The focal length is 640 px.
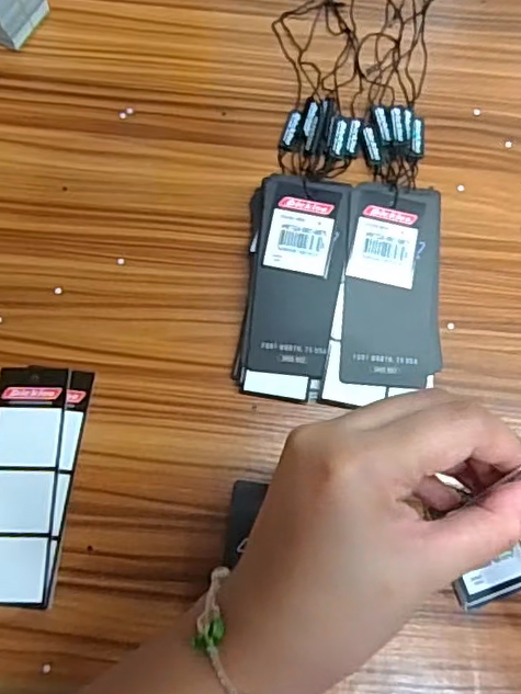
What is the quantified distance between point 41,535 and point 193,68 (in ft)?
0.97

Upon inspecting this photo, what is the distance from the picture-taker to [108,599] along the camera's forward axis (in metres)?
0.34

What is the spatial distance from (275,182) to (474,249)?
0.12 m

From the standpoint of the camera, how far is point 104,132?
0.41 meters

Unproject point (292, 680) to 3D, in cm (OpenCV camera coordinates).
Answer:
(1.0, 10.5, 20.6)

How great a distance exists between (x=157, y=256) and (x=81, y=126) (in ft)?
0.33

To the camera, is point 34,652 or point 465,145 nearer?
point 34,652

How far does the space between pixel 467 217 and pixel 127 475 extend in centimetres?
24.7

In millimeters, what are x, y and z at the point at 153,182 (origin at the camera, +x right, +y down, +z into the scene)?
(-66, -101, 397)

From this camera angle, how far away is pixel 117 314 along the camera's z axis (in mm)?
376

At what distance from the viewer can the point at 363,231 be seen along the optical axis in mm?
354

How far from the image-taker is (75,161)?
40.0cm

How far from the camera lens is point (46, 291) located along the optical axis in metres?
0.38

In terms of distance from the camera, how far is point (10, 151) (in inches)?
15.91

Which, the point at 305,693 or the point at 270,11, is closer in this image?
the point at 305,693

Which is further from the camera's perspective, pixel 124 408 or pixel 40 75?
pixel 40 75

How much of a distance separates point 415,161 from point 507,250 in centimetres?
7.8

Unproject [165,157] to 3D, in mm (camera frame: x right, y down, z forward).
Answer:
(-59, -118, 400)

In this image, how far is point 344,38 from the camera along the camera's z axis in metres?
0.41

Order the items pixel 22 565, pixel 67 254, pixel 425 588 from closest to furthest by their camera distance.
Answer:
1. pixel 425 588
2. pixel 22 565
3. pixel 67 254

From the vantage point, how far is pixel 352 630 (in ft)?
0.66

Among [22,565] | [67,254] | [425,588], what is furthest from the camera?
[67,254]

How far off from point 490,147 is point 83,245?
25.7 centimetres
